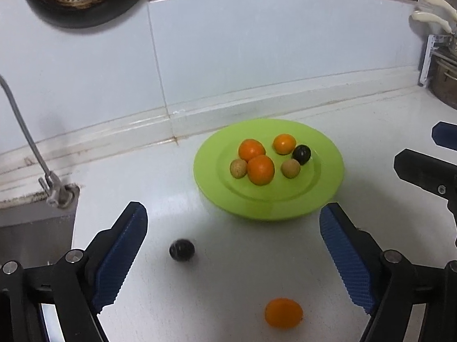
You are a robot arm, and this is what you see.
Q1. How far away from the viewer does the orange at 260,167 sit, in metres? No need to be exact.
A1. Roughly 0.32 m.

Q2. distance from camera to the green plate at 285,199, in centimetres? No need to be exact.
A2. Around 32 cm.

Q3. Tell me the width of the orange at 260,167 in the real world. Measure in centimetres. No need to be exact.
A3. Roughly 4 cm.

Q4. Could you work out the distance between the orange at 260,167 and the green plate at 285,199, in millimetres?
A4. 53 mm

